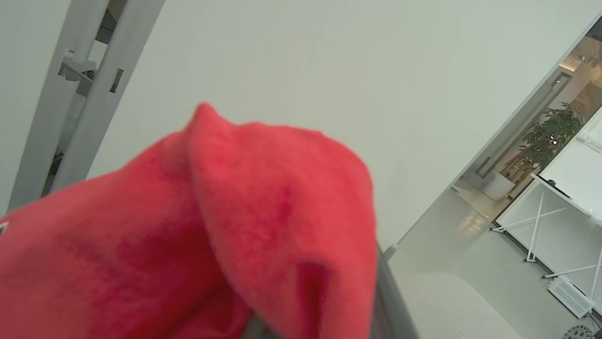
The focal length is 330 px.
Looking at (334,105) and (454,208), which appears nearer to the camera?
(334,105)

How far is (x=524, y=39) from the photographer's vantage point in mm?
794

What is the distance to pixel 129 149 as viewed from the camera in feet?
1.70

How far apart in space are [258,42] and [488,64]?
606 mm

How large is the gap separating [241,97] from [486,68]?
623 millimetres

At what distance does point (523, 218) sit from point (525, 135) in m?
1.24

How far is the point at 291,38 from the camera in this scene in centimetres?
51.8

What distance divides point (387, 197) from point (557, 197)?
3239mm

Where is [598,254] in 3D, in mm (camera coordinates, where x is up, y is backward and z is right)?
(-769, -2856, 2691)

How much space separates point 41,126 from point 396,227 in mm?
971

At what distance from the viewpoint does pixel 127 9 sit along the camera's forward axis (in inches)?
15.96

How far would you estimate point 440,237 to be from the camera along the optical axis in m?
2.60

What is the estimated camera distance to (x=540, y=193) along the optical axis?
131.55 inches

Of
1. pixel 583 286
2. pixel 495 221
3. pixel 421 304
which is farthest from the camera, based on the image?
pixel 495 221

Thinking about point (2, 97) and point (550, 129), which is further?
point (550, 129)

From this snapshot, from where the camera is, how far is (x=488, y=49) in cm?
75.4

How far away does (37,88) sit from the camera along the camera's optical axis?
16.31 inches

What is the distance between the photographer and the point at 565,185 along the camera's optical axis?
10.442ft

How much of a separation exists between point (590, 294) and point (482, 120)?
10.048ft

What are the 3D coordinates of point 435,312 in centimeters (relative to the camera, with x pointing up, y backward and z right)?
(-28.0, -64.7, 26.3)

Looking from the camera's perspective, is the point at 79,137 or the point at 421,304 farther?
the point at 421,304

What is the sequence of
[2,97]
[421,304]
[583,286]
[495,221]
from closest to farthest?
[2,97] < [421,304] < [583,286] < [495,221]

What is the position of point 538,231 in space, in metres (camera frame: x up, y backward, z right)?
(-0.634, -3.269, 2.401)
